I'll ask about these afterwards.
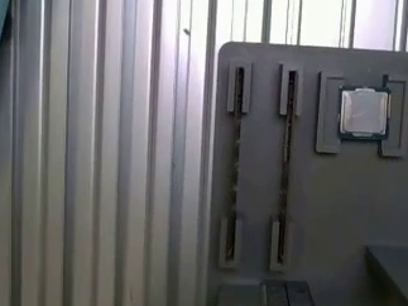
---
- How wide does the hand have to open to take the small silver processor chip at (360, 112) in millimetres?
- 33mm
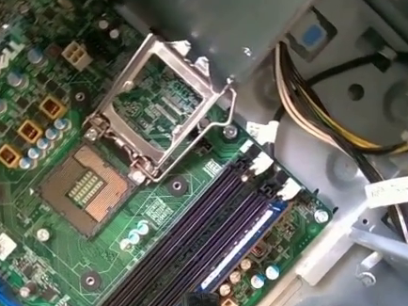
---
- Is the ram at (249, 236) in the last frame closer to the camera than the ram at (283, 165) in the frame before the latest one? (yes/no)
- Yes
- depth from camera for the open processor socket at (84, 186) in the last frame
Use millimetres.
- 213mm
